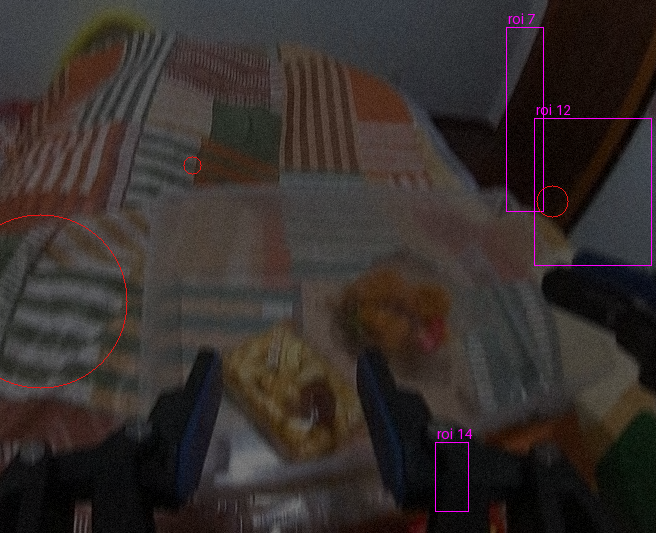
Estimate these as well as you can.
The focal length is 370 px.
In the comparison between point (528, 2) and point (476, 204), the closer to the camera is point (476, 204).
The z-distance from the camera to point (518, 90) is 74 inches.
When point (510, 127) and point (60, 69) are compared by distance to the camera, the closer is point (60, 69).
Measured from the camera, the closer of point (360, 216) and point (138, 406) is point (138, 406).
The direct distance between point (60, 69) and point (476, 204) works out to 58 inches.
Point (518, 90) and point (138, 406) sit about 95 inches from each other.
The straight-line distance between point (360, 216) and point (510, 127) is 89 inches.
